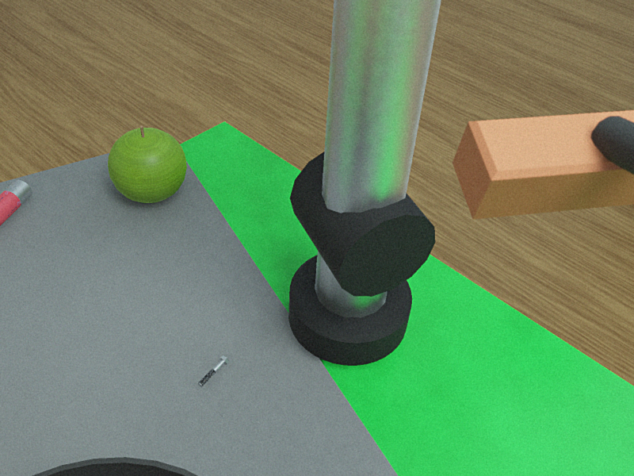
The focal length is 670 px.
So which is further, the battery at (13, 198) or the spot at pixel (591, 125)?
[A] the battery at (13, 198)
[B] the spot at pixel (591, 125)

A

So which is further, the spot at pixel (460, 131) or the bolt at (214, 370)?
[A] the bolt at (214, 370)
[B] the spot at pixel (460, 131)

B

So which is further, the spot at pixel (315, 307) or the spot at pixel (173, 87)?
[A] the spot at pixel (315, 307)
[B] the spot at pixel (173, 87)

B

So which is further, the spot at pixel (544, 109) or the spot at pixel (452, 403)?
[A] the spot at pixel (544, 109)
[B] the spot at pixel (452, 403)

A

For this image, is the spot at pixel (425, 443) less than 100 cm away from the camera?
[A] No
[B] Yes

B

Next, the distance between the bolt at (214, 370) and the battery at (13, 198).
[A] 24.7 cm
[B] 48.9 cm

A

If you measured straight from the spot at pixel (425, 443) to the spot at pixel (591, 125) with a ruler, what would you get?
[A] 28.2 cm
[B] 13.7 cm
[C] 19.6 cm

A

